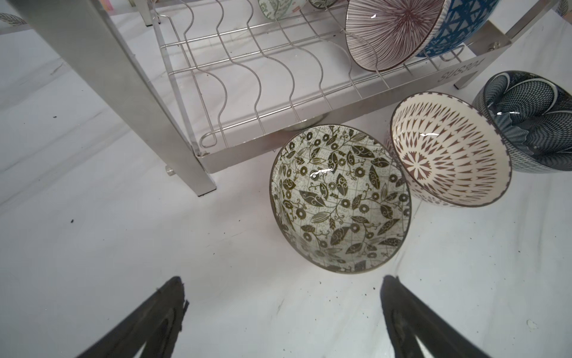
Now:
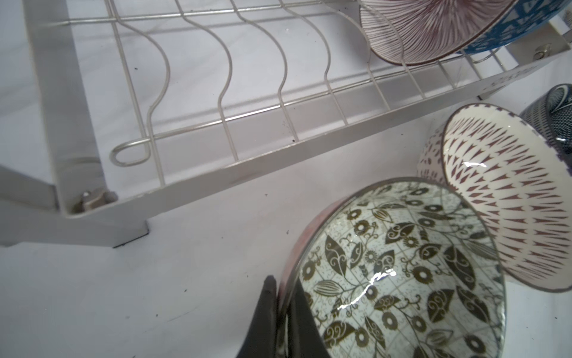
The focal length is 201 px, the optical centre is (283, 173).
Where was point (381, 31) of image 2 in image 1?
[363, 49]
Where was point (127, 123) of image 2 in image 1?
[200, 126]
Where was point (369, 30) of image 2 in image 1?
[354, 49]
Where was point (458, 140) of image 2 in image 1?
[418, 120]
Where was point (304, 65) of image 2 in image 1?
[307, 79]
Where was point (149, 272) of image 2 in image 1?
[218, 208]
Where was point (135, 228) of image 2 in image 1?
[211, 182]
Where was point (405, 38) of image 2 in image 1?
[380, 52]
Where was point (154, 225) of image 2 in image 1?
[219, 184]
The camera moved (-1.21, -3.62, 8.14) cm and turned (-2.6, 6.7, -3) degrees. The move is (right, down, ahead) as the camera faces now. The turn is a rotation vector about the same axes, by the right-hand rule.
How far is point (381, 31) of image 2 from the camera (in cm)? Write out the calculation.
In image 1: (363, 49)
Lens distortion: small, but non-square pixels can throw off triangulation
Depth by eye ≈ 18.4 cm
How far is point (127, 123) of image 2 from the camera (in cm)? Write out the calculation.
In image 1: (200, 126)
Lens distortion: small
Without the rotation = (200, 126) rotated by (2.6, -6.7, 3) degrees = (173, 108)
Disparity in x = 173 - 127 = 46 px
Pixels from centre = 173 - 283 = -110 px
Depth = (focal length × move right - pixels from centre × move ahead) / disparity = (201 × (-1.21) - (-110) × 8.14) / 46 = (-243.21 - (-895.4)) / 46 = 652.19 / 46 = 14.2 cm
